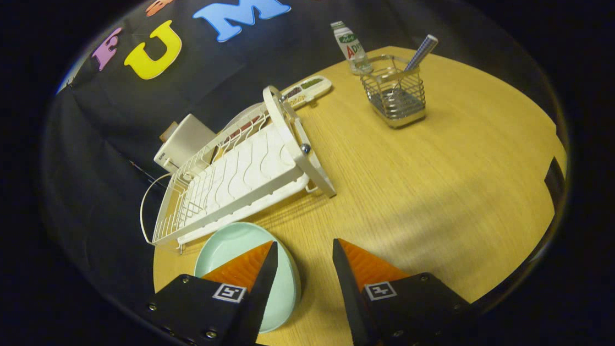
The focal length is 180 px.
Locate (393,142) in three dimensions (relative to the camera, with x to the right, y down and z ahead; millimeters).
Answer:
(117, -48, 225)

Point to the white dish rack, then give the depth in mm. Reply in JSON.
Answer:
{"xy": [241, 174], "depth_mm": 356}

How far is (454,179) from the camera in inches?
5.92

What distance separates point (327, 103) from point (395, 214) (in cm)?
31.4

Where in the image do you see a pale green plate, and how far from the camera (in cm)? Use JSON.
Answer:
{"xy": [235, 245], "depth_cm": 23.3}

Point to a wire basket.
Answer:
(394,95)

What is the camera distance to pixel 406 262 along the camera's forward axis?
0.130 metres

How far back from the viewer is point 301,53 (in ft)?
1.979

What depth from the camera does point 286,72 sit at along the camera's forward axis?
66.0cm

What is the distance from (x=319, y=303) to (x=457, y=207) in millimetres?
180

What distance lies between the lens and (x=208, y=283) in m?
0.063

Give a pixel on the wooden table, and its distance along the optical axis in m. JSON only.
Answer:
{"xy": [445, 187], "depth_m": 0.152}

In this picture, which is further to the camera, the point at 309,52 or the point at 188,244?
the point at 309,52

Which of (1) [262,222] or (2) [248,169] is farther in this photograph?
(2) [248,169]

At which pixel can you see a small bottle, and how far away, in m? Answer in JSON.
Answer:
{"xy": [350, 47], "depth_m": 0.319}

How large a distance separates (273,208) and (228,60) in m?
0.709

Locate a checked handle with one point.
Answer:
(421, 53)

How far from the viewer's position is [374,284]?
2.90 inches

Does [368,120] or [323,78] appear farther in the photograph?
[323,78]

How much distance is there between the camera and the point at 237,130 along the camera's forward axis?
41.8 centimetres

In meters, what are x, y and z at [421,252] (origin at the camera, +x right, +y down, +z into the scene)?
(0.107, 0.085, 0.128)

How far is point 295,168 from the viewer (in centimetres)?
15.9

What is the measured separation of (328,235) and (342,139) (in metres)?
0.169
